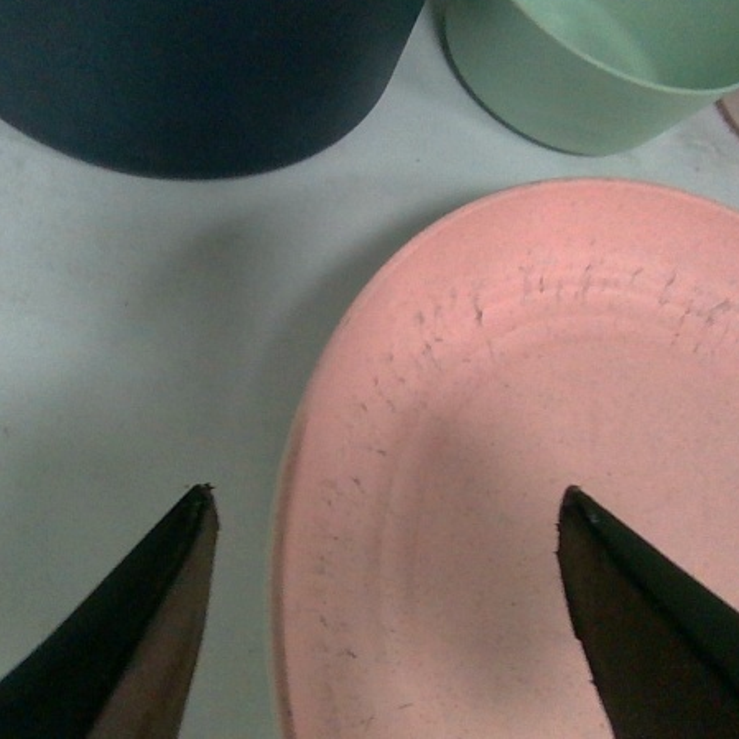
[INFO] distance, fingertips to the pink plate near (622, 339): 13.1 centimeters
